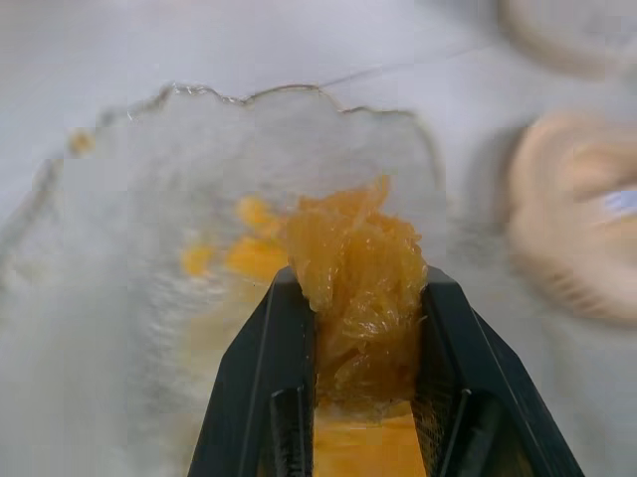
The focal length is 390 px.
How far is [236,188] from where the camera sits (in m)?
0.202

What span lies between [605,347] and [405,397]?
0.570 feet

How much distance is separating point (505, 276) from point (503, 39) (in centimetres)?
20.5

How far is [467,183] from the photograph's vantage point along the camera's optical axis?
8.74 inches

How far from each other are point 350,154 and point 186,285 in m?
0.112

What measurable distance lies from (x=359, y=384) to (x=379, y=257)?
0.024 m

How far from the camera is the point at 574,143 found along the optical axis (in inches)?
9.02

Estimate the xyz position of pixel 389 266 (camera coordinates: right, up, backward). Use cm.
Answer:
(1.3, -0.5, -7.3)

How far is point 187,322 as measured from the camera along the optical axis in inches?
6.83

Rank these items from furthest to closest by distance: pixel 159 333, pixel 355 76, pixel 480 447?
pixel 355 76 → pixel 159 333 → pixel 480 447

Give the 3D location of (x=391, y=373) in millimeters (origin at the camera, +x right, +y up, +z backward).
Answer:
(14, -25, -73)

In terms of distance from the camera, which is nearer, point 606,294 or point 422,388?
point 422,388

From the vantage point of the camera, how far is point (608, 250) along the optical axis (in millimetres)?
193

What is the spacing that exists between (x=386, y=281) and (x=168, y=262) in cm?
13.7

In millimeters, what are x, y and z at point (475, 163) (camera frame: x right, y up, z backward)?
(92, 45, -230)

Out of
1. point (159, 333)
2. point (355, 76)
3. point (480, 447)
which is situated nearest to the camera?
point (480, 447)

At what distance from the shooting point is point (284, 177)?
0.685 feet

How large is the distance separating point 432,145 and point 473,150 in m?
0.026

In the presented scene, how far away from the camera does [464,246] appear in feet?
0.672

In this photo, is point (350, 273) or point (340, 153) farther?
point (340, 153)

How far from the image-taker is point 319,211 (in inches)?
3.09

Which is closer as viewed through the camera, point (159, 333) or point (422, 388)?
point (422, 388)

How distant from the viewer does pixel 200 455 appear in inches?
2.08
